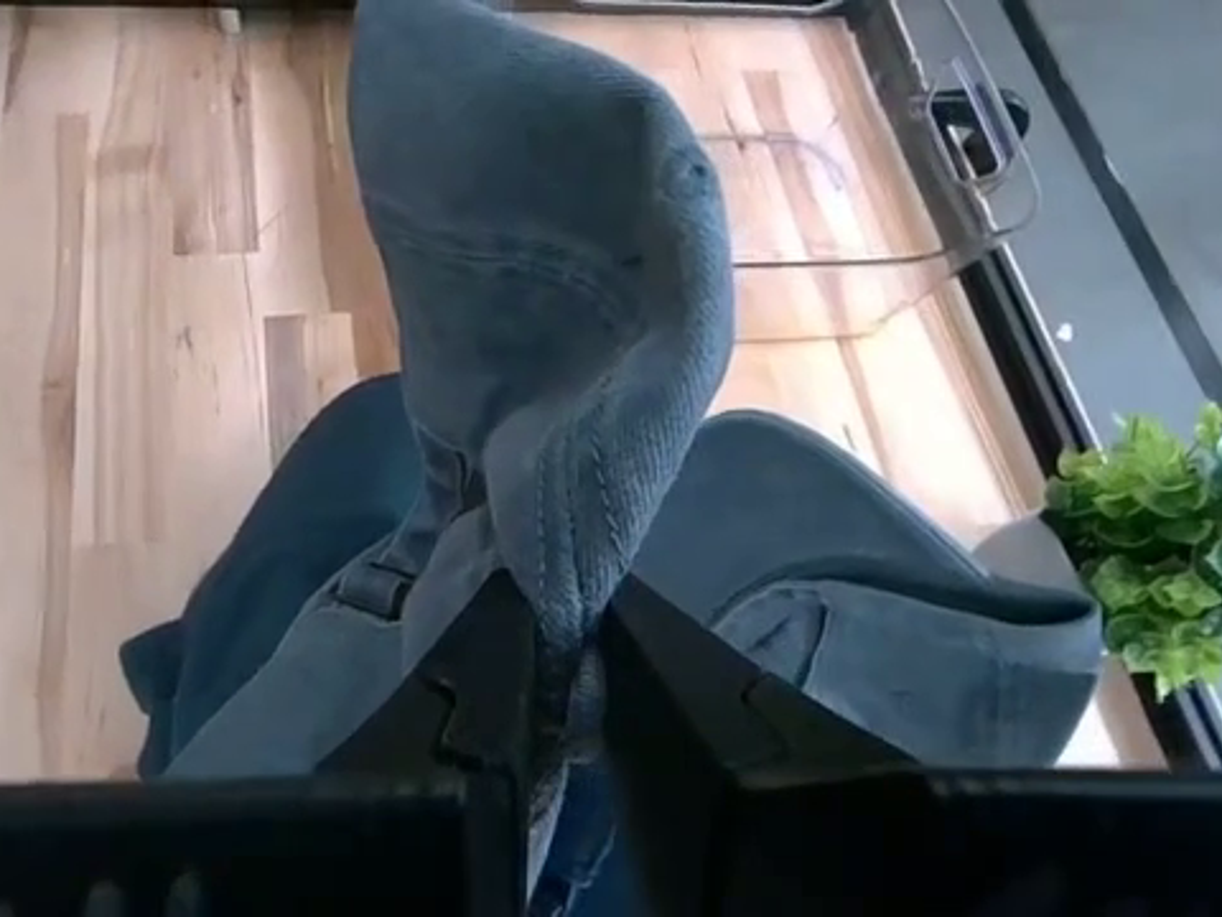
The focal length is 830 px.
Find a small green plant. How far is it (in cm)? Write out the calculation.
Position in the image: (1169, 508)
Edge pixels: (1167, 431), (1167, 691)
Apparent span = 691 - 431 = 260 px
Actual span ≈ 9.8 cm
Distance from the camera = focal length · actual span / apparent span = 830 · 9.8 / 260 = 31.3 cm
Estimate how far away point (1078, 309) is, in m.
1.642
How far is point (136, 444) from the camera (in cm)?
38.5
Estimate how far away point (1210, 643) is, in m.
0.301
